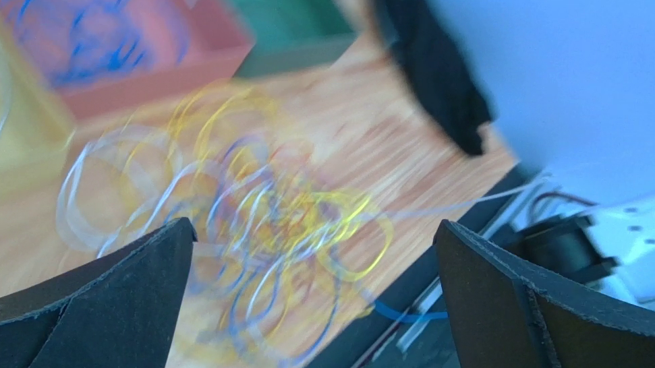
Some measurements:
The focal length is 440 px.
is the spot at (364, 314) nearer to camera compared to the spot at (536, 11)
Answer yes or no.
Yes.

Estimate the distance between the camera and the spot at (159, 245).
11.8 cm.

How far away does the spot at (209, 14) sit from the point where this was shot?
45.4 cm.

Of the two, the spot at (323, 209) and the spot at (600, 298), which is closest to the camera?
The spot at (600, 298).

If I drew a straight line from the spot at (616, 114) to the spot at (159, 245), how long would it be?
76.5 cm.

